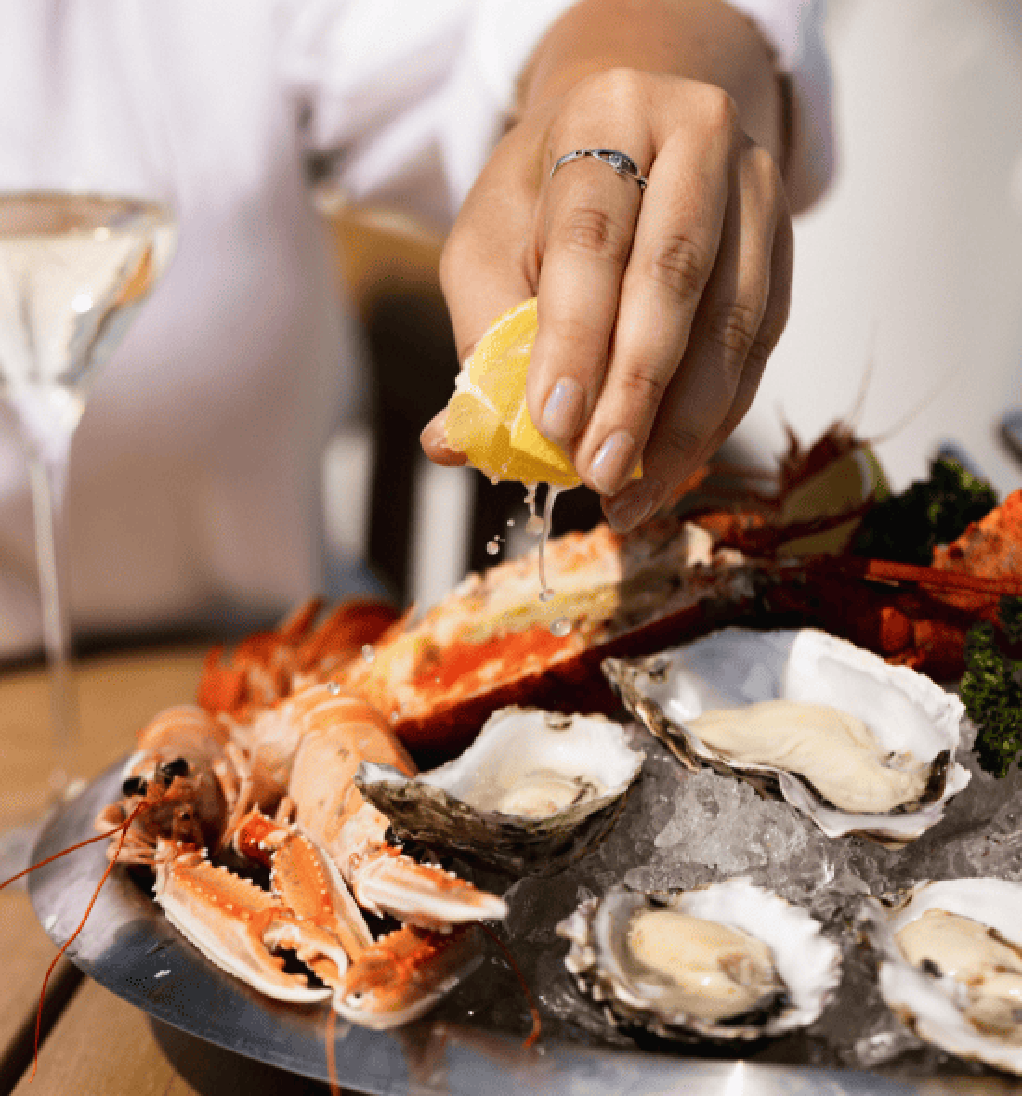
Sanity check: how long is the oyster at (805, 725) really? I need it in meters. 0.100 m
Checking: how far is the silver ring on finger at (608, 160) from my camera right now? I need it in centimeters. 35.0 cm
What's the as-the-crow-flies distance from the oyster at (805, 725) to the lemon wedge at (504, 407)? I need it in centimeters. 11.9 cm
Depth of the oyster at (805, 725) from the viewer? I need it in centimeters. 37.9 cm
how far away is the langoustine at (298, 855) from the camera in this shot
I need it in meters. 0.339 m
